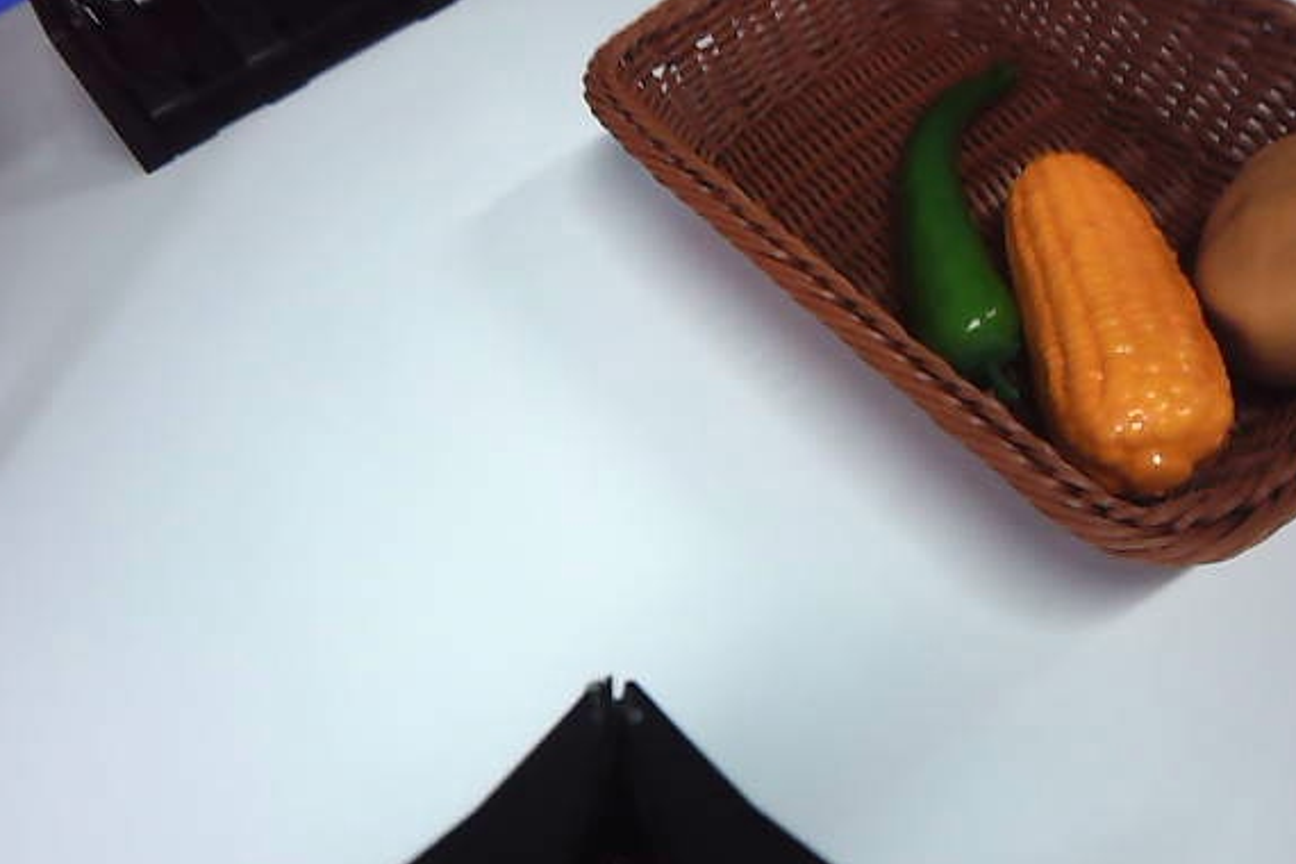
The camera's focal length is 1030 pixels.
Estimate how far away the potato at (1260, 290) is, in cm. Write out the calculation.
Actual span ~ 6.9 cm
Opposite edges: (1260, 151), (1260, 380)
Span in the image = 380 - 151 = 229 px
Distance from the camera = focal length * actual span / span in the image = 1030 * 6.9 / 229 = 31.0 cm
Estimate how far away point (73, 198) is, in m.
0.530
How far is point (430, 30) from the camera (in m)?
0.543
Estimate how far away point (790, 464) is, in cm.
37.0
